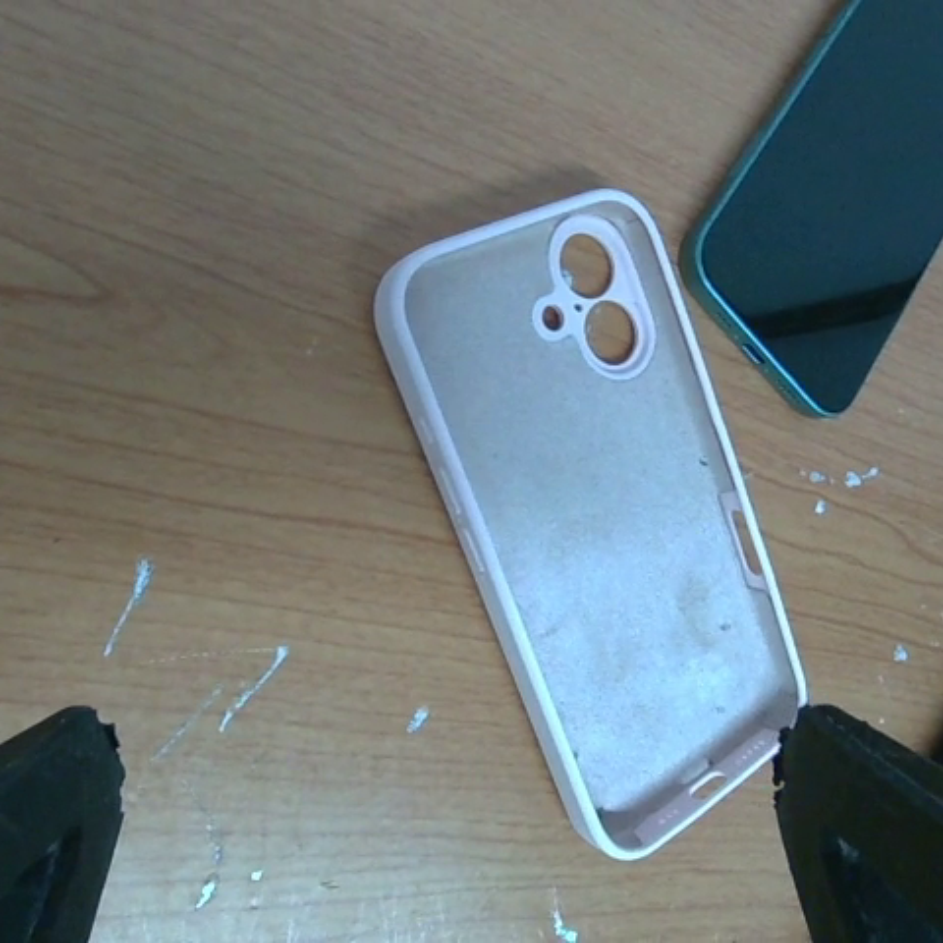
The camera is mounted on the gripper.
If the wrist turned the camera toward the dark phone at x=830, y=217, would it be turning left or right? right
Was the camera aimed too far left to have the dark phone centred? yes
